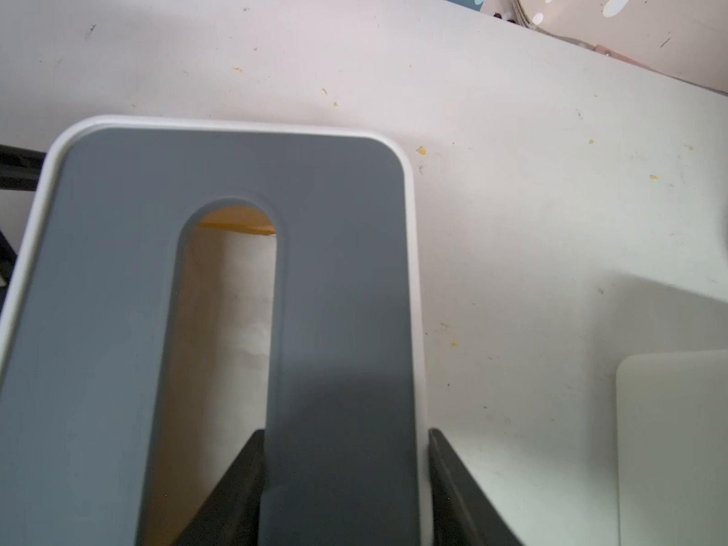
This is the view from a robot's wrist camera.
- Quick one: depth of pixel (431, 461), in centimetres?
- 7.8 centimeters
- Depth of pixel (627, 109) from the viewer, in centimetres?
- 28.4 centimeters
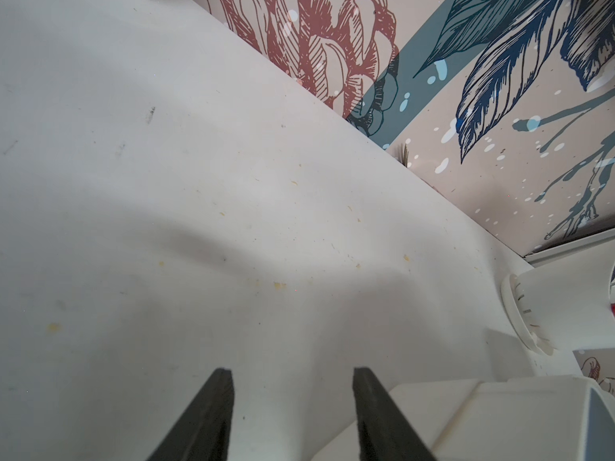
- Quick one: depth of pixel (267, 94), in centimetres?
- 25.5 centimeters
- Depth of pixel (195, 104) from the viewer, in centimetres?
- 19.2 centimeters
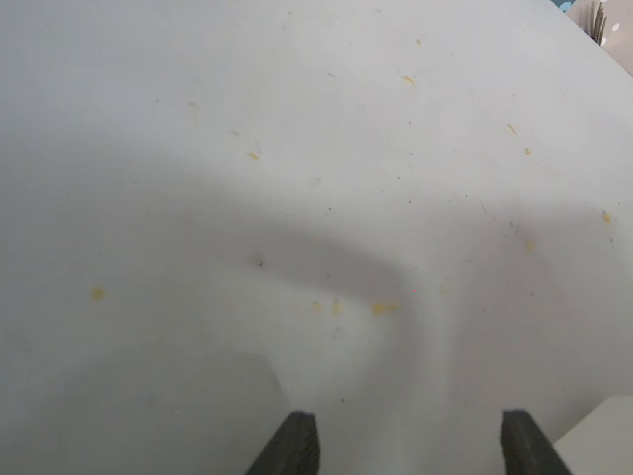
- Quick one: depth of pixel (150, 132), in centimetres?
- 11.4 centimeters
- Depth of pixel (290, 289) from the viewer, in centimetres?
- 11.9 centimeters
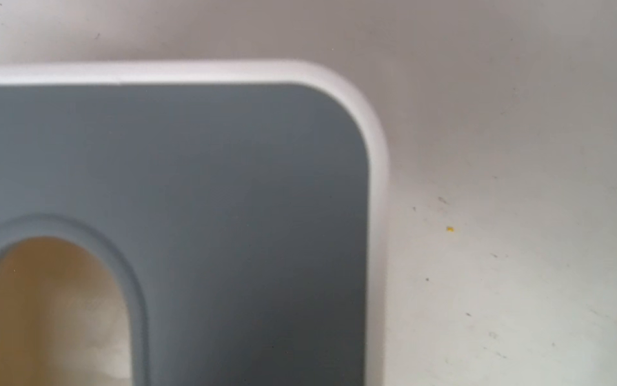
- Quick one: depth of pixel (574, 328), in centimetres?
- 21.1 centimeters
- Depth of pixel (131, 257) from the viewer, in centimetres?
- 6.6 centimeters
